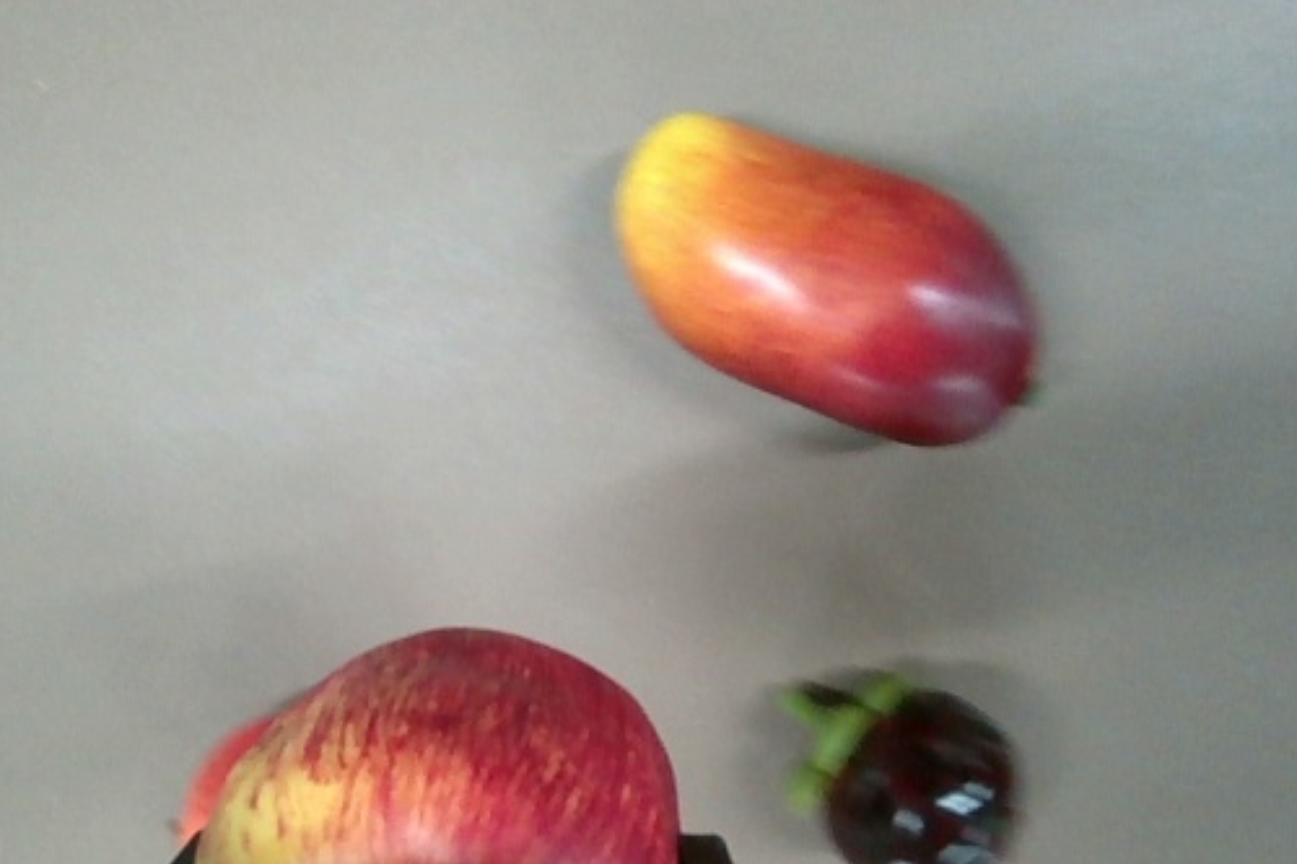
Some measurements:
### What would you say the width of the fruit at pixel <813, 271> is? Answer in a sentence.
To fit around the fruit at pixel <813, 271>, the fingers should spread 0.061 m.

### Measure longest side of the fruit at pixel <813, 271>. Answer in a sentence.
The overall length of the fruit at pixel <813, 271> works out to 0.116 m.

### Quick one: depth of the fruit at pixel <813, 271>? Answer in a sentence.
The z-distance from the camera to the fruit at pixel <813, 271> is 0.247 m.

